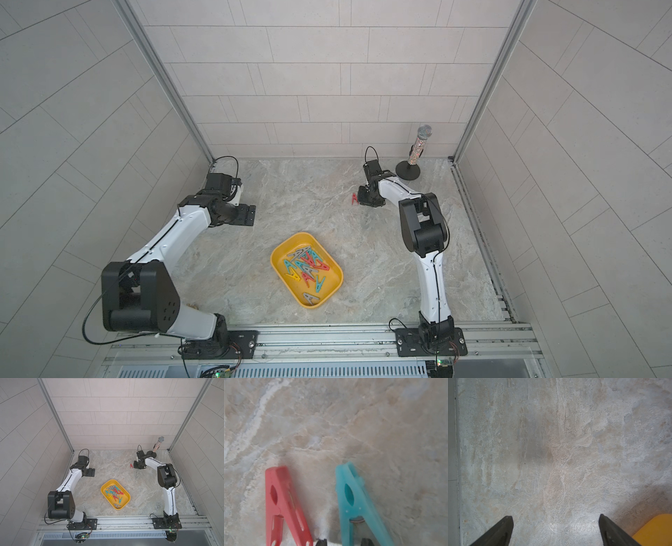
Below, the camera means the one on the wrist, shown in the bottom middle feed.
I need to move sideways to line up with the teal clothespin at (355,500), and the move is 6 mm to the right.
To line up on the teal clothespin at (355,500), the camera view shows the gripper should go up.
